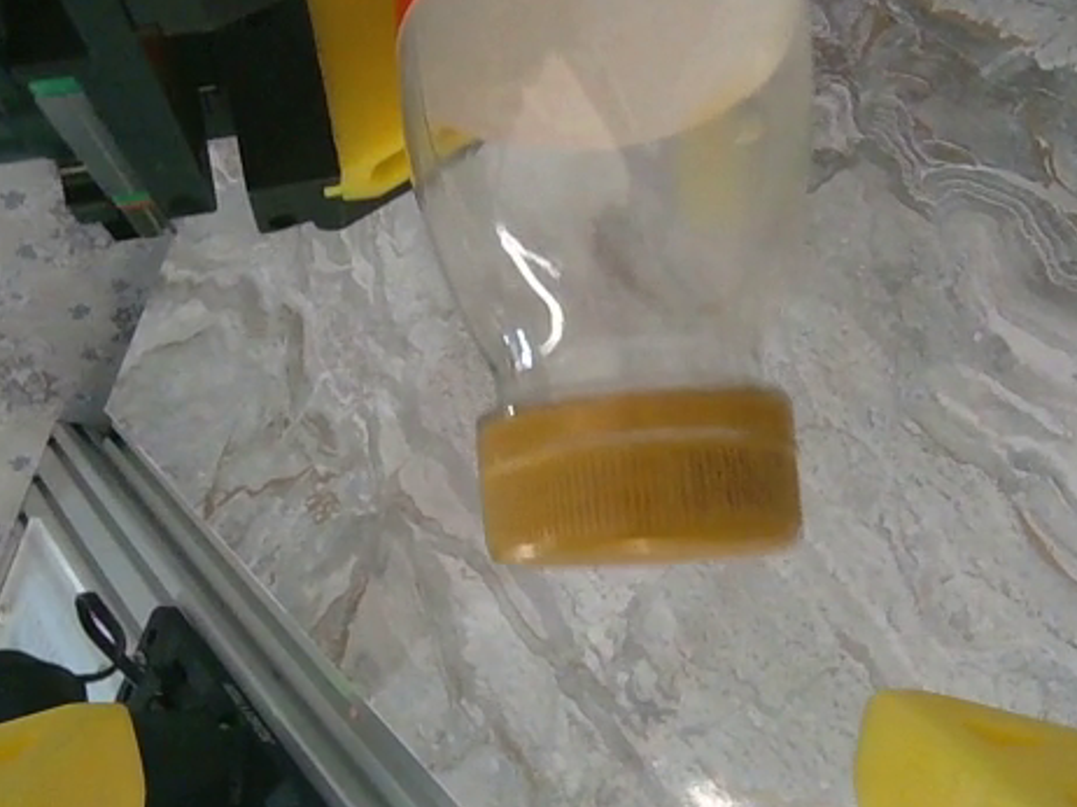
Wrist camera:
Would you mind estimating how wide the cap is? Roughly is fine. About 2 cm.
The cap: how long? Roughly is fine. About 4 cm.
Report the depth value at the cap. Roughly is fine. About 10 cm.
